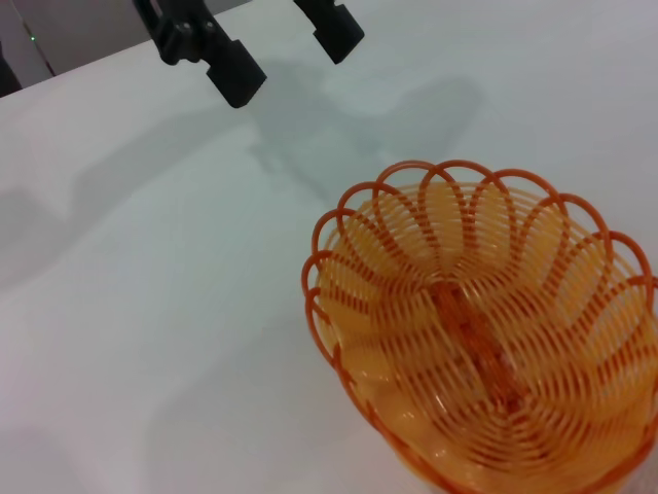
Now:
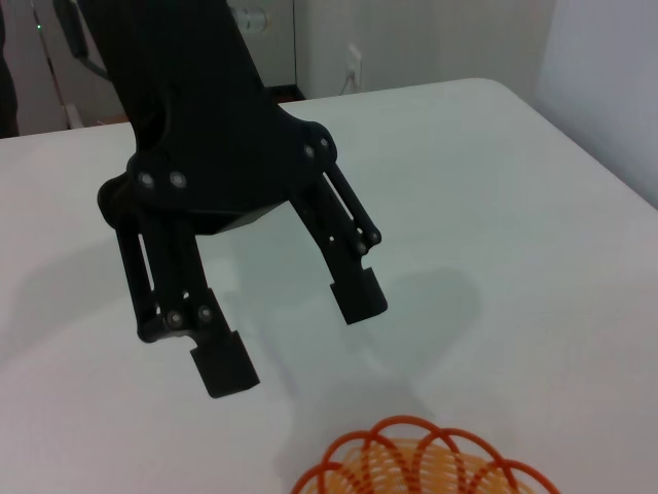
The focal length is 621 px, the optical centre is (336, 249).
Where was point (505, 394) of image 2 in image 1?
[503, 163]
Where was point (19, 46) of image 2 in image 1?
[17, 56]
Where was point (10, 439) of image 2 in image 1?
[85, 288]
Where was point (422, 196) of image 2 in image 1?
[403, 37]
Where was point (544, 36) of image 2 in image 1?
out of view
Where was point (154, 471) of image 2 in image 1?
[210, 281]
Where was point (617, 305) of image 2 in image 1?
[599, 74]
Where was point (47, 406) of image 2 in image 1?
[110, 259]
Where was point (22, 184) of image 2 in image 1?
[44, 116]
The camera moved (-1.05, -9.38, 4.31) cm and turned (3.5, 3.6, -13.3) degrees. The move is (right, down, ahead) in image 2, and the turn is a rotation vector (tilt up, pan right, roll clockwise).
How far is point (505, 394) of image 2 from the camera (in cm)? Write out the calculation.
In image 1: (503, 163)
Lens distortion: small
Without the rotation = (503, 163) rotated by (-3.5, -3.6, 13.3) degrees = (472, 237)
Disparity in y = 237 - 394 = -157 px
Pixels from centre = 237 - 249 = -12 px
Depth = (focal length * move down - pixels from centre * move ahead) / disparity = (621 * (-9.38) - (-12) * 4.31) / (-157) = (-5824.98 - (-51.72)) / (-157) = -5773.26 / (-157) = 36.8 cm
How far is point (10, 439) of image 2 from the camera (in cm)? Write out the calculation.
In image 1: (85, 288)
Lens distortion: small
Without the rotation = (85, 288) rotated by (-3.5, -3.6, 13.3) degrees = (31, 262)
Disparity in y = 262 - 439 = -177 px
Pixels from centre = 262 - 249 = 13 px
Depth = (focal length * move down - pixels from centre * move ahead) / disparity = (621 * (-9.38) - 13 * 4.31) / (-177) = (-5824.98 - 56.03) / (-177) = -5881.01 / (-177) = 33.2 cm
